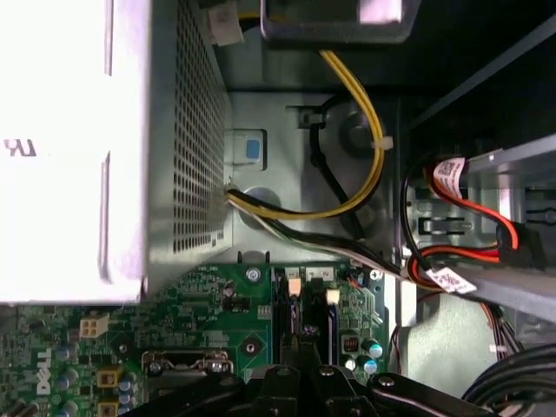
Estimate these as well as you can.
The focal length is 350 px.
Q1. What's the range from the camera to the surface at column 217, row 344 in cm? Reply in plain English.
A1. The range from the camera to the surface at column 217, row 344 is 20.4 centimeters.

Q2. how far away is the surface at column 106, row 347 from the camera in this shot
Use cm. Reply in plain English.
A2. From the viewpoint of this photo, the surface at column 106, row 347 is 20.2 centimeters away.

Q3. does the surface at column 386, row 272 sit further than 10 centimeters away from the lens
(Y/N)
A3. Y

